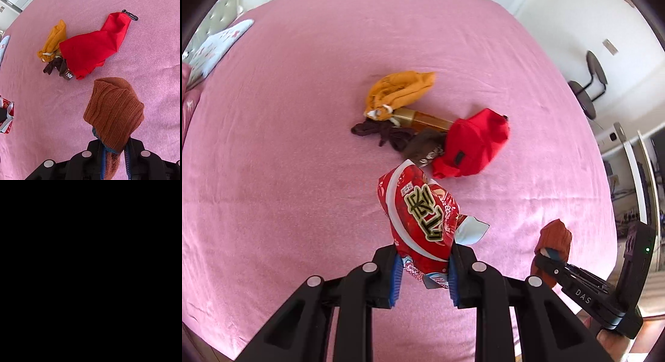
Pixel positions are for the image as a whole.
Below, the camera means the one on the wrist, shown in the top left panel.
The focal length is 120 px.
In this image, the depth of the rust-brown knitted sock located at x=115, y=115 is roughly 8.3 centimeters.
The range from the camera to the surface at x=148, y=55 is 22.0 centimeters.
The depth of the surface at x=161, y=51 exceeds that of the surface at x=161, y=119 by 2.8 centimeters.
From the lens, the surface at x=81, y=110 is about 27.8 centimeters away.
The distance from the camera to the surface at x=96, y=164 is 6.6 centimeters.
